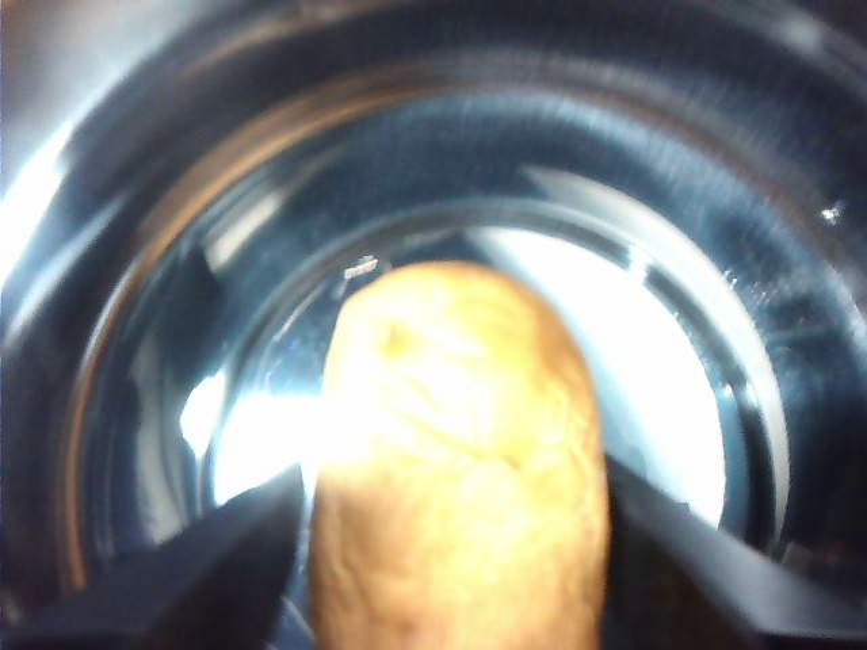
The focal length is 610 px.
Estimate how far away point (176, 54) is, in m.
0.101
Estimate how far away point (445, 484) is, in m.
0.088
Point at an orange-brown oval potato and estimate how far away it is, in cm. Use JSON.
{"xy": [462, 515], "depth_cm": 8.7}
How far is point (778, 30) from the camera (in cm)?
10.0
